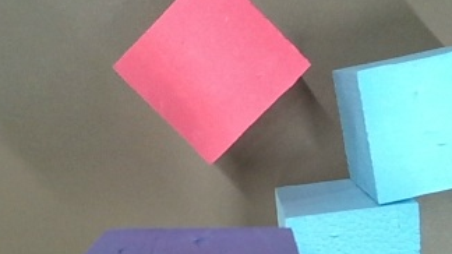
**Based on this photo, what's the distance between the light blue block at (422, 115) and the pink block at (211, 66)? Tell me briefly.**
Looks like 9.3 centimeters.

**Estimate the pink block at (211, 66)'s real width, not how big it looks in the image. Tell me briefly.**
Looks like 6.0 centimeters.

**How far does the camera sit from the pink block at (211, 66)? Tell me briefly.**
23.1 centimeters, roughly.

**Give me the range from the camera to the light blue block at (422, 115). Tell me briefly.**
Roughly 23.2 centimeters from the viewpoint.

